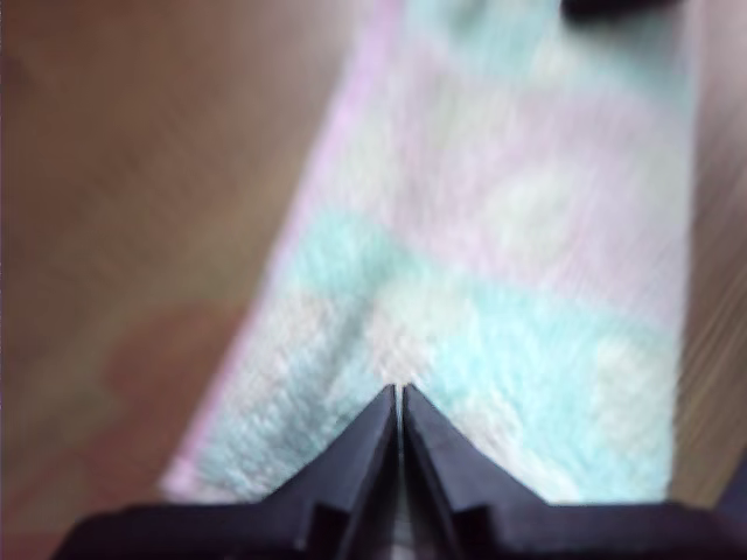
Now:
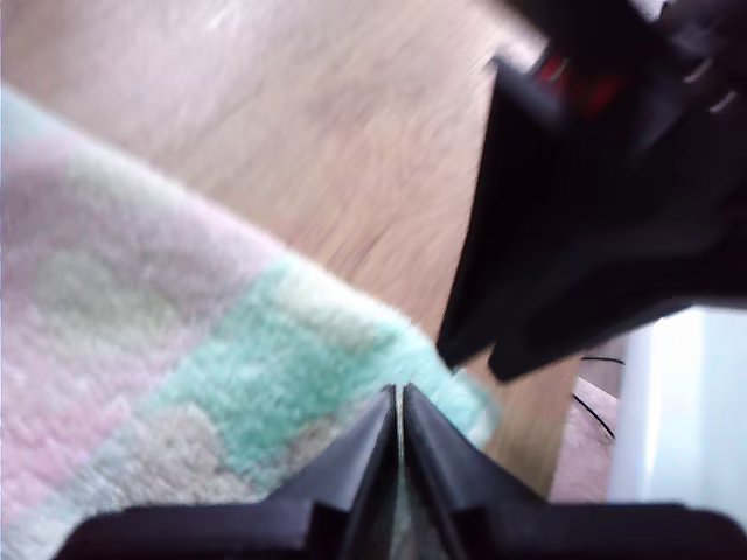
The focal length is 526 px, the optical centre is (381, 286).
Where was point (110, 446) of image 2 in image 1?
[461, 191]
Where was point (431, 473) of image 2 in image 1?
on the gripper
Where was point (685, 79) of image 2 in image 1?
out of view
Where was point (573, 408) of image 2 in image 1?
out of view
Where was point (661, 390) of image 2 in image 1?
out of view
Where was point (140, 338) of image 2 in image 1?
[478, 120]
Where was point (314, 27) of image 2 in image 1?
out of view
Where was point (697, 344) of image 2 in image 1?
out of view
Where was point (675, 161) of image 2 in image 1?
out of view
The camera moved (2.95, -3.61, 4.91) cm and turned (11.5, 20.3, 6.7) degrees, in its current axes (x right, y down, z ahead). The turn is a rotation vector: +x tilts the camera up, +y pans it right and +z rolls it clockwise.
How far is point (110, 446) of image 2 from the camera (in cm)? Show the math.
In image 1: (461, 191)
Lens distortion: small
Corrected for the turn = (461, 191) rotated by (-11.5, -20.3, -6.7) degrees = (267, 300)
Shift in x = 267 - 110 = 157 px
Pixels from centre = 267 - 381 = -114 px
Depth = (focal length · move right - pixels from centre · move ahead) / shift = (526 · 2.95 - (-114) · 4.91) / 157 = (1551.7 - (-559.74)) / 157 = 2111.44 / 157 = 13.4 cm
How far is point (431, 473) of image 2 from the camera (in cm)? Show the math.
In image 1: it moves with the camera, so can't triangulate
Depth ≈ 8.9 cm
